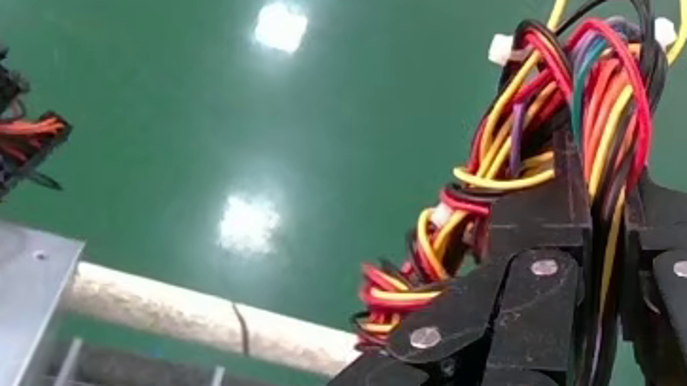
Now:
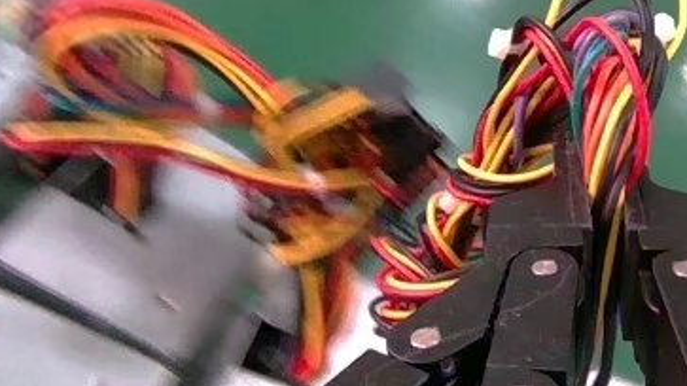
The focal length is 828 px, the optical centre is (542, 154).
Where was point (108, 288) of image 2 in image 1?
out of view
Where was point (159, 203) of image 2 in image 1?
out of view
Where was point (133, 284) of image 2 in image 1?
out of view
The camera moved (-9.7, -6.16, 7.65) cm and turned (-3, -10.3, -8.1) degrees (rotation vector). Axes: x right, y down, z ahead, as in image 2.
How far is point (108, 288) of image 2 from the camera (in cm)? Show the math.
In image 1: out of view, so can't triangulate
Depth ≈ 24.6 cm
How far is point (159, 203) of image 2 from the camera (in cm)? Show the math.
In image 1: out of view, so can't triangulate
Depth ≈ 27.1 cm
